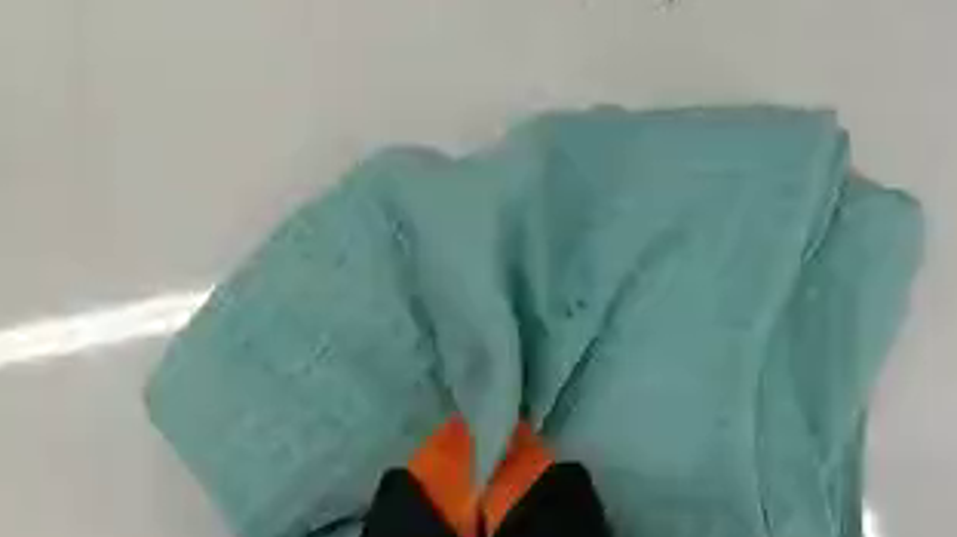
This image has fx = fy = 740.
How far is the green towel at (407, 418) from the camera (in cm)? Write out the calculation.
Real size ≈ 20.5 cm
Endpoints: (148, 390), (855, 468)
Size in pixels = √((855 − 148)² + (468 − 390)²) = 711 px
Depth = focal length × real size / size in pixels = 740 × 20.5 / 711 = 21.3 cm
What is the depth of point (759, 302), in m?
0.204
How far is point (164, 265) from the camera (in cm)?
22.8
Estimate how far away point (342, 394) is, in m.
0.209
